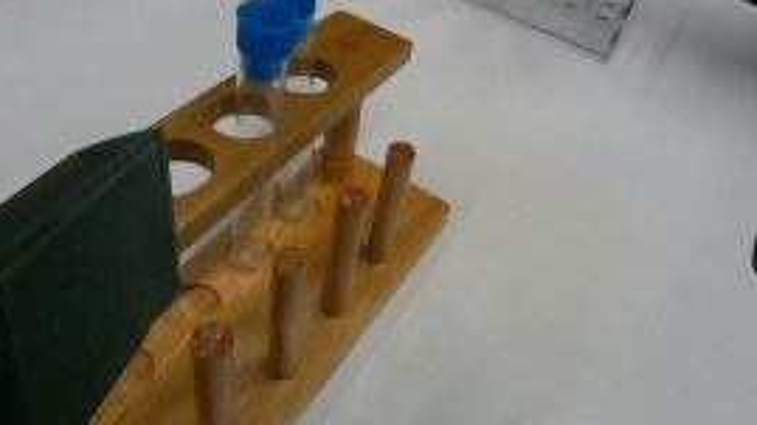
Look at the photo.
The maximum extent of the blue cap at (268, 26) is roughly 22 mm.
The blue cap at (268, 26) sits 171 mm from the camera.
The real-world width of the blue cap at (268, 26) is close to 16 mm.
